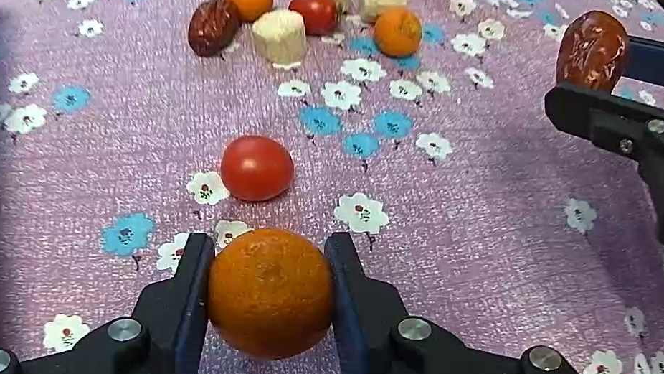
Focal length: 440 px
* **the red tomato near column 255, row 164_width:** 3.2 cm.
* **more distant of the orange near column 267, row 287 / the red tomato near column 255, row 164:** The red tomato.
